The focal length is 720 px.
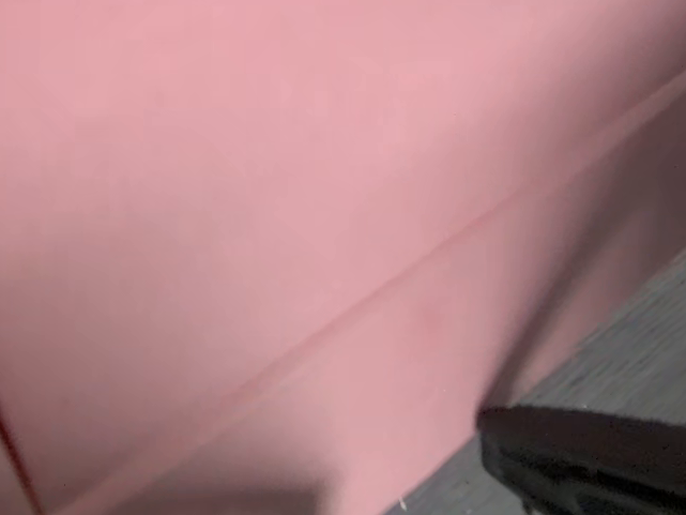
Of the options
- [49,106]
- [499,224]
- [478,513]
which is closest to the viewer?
[49,106]

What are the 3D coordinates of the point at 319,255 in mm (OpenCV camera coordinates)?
(-3, -1, 87)

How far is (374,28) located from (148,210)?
0.03 meters

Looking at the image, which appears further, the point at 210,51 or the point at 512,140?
the point at 512,140

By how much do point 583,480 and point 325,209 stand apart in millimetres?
65

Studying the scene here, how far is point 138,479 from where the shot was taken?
81mm

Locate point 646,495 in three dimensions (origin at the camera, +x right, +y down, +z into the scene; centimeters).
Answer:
(4.1, 3.0, 11.9)

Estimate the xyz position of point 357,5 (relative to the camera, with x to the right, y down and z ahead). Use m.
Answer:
(0.001, -0.026, 0.078)

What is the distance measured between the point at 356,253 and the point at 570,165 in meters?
0.04

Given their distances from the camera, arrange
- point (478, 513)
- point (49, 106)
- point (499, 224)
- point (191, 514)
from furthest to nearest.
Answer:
point (478, 513)
point (499, 224)
point (191, 514)
point (49, 106)

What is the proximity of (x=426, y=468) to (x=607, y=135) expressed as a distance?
2.25 inches

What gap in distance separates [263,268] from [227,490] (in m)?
0.03

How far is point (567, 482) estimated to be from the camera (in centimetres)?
12.7

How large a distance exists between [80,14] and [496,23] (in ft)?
0.18

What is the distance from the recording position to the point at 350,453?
0.358 feet

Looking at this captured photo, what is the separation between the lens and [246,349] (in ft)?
0.28

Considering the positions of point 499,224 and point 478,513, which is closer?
point 499,224

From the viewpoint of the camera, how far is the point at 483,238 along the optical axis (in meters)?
0.11

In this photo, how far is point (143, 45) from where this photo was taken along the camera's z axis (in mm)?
62

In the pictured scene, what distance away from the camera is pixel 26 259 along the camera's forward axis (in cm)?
6.1

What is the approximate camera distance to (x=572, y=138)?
11.7cm

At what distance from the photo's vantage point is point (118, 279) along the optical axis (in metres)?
0.07
